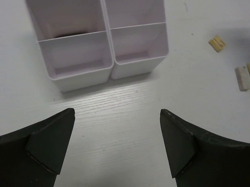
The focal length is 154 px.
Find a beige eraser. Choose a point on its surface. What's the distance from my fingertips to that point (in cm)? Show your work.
Where the fingertips would meet: pixel (116, 112), depth ≈ 14.9 cm
Beige eraser: pixel (243, 79), depth ≈ 34.2 cm
Ahead = object depth - fingertip depth = 34.2 - 14.9 = 19.3 cm
Right of the fingertips ≈ 27.9 cm
Down from the fingertips ≈ -5.2 cm
Straight-line distance = √(ahead² + right² + down²) = √(19.3² + 27.9² + (-5.2)²) = 34.3 cm
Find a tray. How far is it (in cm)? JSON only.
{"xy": [109, 58], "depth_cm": 23.9}
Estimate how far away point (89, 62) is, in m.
0.292
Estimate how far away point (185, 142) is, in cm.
8.9
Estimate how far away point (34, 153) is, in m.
0.084
